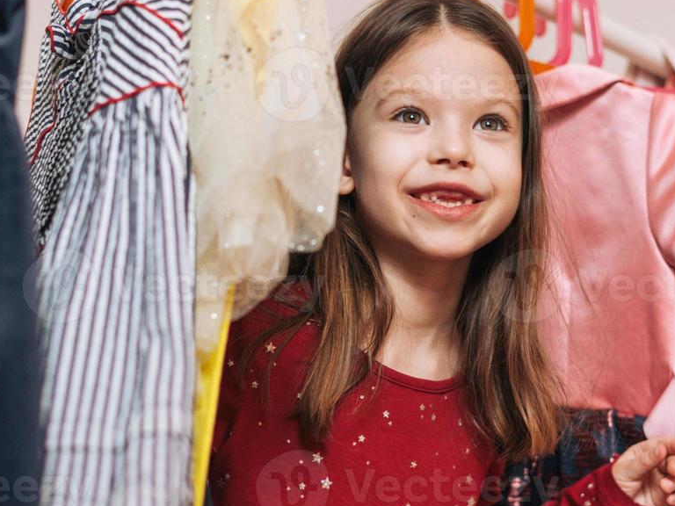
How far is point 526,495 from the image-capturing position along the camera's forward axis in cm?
101

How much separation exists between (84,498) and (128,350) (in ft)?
0.26

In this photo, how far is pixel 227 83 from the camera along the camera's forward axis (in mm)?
653

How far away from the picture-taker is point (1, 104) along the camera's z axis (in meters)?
0.56

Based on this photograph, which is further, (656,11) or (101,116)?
(656,11)

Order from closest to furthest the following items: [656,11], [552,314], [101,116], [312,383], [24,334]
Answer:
[24,334] → [101,116] → [312,383] → [552,314] → [656,11]

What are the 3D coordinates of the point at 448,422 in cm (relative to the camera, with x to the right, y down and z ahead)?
(10, 15, 97)

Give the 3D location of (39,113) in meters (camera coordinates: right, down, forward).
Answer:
(-0.24, -0.11, 0.88)

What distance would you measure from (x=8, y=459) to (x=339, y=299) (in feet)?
1.46

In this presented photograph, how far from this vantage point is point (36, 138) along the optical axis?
88 cm

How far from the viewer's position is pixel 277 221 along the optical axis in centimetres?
65

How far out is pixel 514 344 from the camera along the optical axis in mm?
991

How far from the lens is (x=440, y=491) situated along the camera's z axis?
3.10 ft

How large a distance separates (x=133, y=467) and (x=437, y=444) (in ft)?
1.46

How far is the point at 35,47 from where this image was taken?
137 cm

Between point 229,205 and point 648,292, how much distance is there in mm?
495

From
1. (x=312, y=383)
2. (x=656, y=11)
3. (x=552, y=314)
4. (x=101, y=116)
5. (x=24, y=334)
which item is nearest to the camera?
(x=24, y=334)

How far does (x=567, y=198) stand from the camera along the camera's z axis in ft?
3.43

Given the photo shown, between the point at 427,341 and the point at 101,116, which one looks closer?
the point at 101,116

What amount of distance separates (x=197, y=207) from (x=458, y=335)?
441 millimetres

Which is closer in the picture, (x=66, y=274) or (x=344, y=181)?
(x=66, y=274)

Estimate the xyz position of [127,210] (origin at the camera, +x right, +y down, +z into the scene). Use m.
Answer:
(-0.12, -0.02, 0.61)

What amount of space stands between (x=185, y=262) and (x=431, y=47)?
0.44 metres
